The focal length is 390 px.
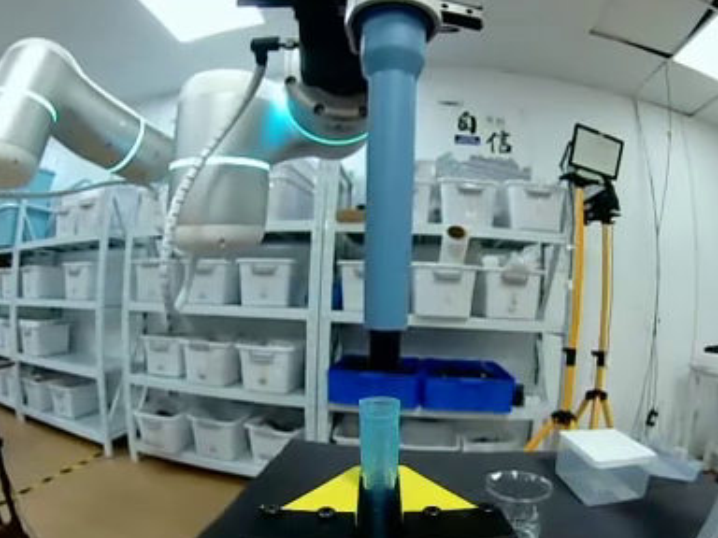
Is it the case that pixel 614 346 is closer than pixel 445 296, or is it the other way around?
pixel 445 296

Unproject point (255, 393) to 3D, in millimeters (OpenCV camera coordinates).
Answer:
(-517, 596, 1823)

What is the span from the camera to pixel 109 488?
1.52 metres

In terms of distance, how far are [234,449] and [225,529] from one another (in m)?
1.75

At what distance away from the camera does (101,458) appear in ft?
6.06

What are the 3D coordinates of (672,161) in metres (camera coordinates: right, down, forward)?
(2.214, -0.886, 2.118)

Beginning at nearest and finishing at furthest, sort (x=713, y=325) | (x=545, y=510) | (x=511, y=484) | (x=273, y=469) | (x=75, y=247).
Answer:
(x=511, y=484) → (x=545, y=510) → (x=273, y=469) → (x=713, y=325) → (x=75, y=247)

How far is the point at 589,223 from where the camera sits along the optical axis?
6.361 feet

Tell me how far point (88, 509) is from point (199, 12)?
8.686 ft

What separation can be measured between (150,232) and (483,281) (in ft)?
5.90

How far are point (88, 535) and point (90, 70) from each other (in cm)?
297.2

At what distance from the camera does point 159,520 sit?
52.80 inches

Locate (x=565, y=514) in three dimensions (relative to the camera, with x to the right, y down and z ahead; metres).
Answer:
(0.245, 0.284, 0.353)

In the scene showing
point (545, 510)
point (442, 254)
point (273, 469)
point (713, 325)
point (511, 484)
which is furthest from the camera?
point (713, 325)

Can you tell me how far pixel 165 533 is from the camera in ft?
4.08

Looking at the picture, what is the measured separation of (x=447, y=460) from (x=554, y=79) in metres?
2.70

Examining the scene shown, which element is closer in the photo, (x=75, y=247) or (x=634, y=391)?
(x=634, y=391)

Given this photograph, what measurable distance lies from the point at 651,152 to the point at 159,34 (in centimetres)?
336.4

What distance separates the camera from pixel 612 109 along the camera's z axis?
2.22 m

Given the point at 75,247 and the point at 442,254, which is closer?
the point at 442,254

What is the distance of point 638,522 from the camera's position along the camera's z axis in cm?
30.0

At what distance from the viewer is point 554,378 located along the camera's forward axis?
6.749 ft

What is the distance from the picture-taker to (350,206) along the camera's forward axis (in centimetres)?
233.2
